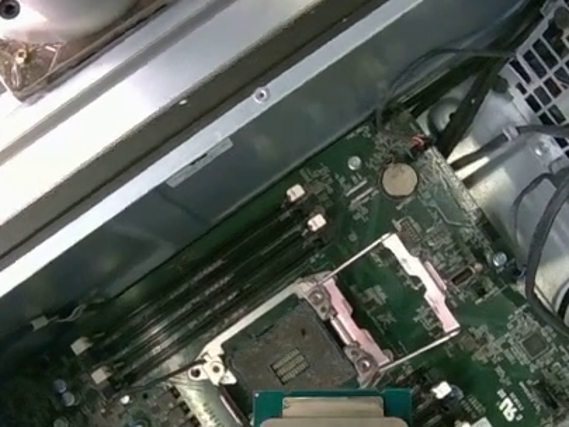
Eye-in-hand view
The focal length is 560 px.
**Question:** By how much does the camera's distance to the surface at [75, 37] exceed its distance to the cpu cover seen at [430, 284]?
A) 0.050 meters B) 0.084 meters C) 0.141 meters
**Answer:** A

